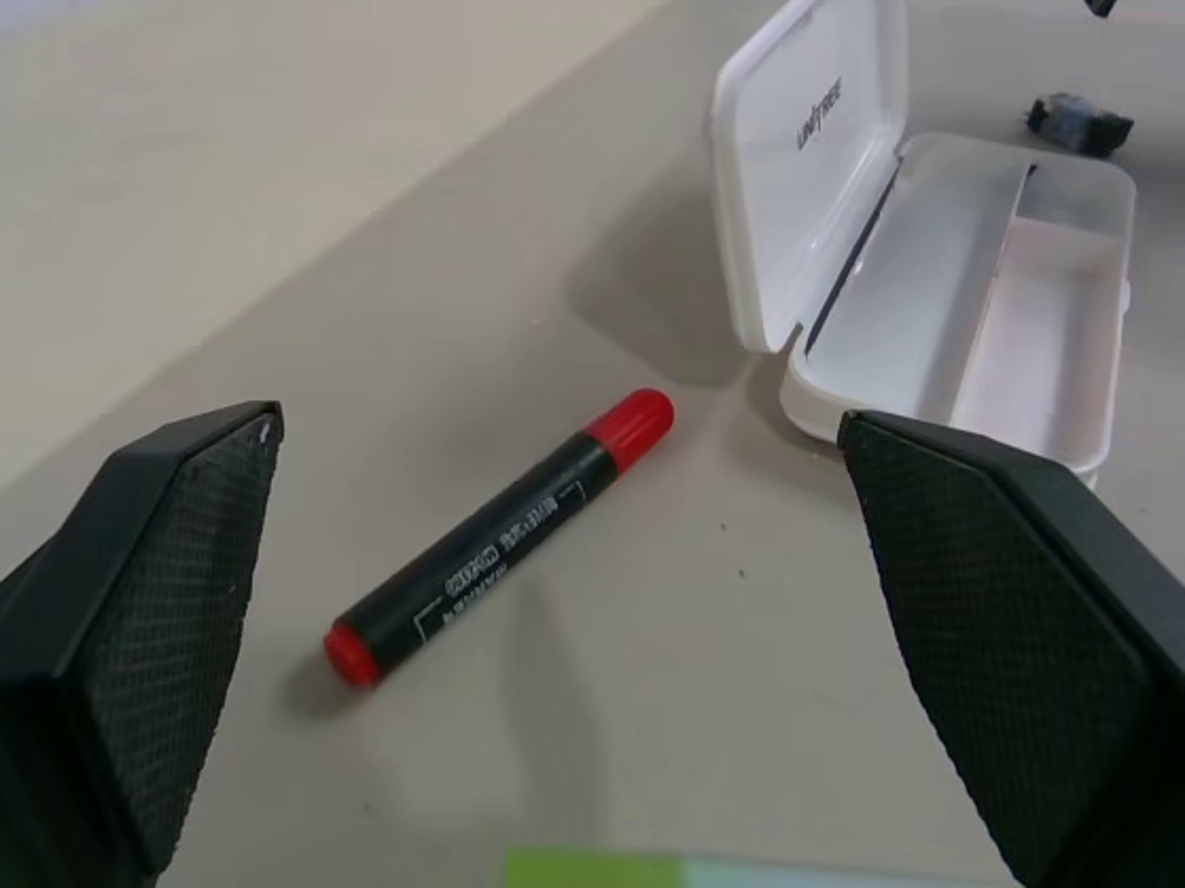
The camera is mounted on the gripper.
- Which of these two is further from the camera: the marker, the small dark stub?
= small dark stub
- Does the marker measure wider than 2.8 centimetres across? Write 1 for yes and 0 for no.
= 0
